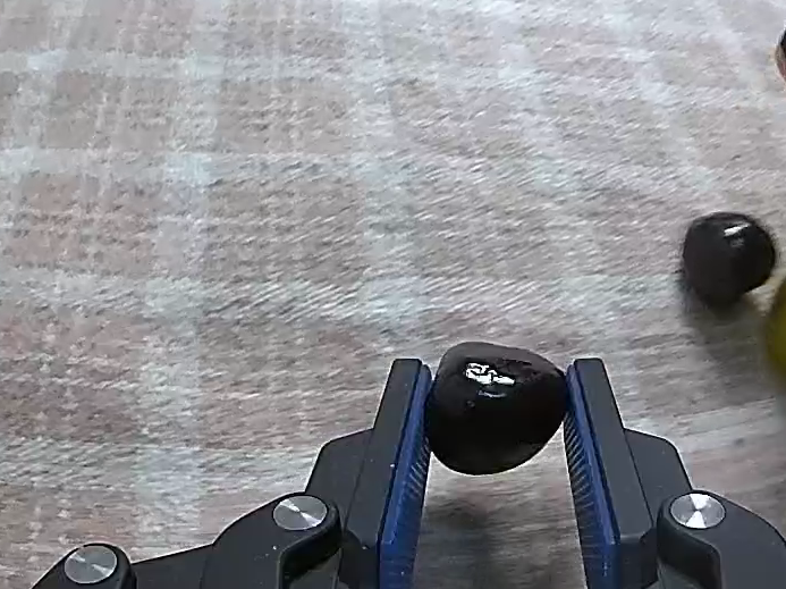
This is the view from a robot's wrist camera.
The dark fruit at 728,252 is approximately 0.025 m in width.
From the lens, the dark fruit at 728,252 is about 0.170 m away.
